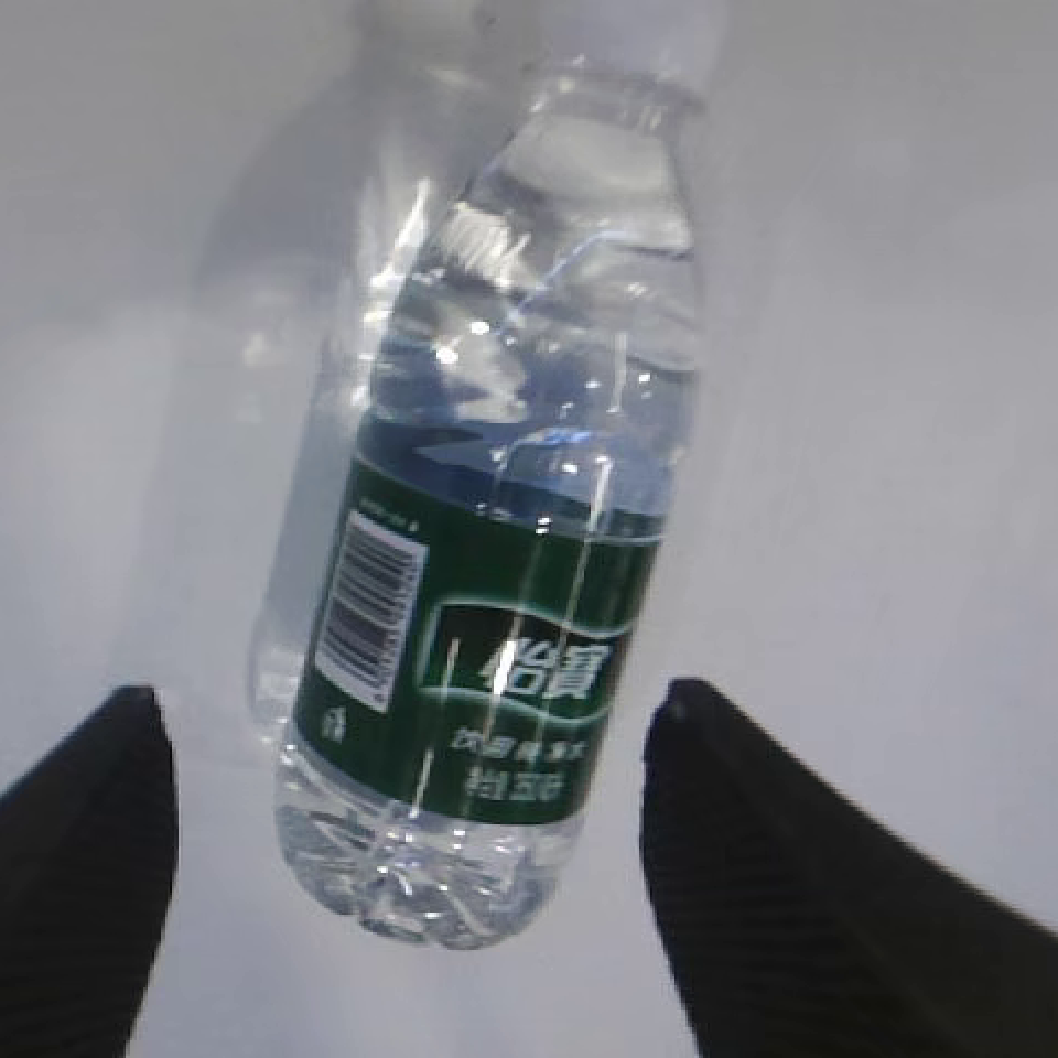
1. Quick check: width of the bottle located at (x=523, y=430)?
2 in
2. How long is the bottle located at (x=523, y=430) from one end to the other?
6 in
3. i need the depth for the bottle located at (x=523, y=430)
7 in
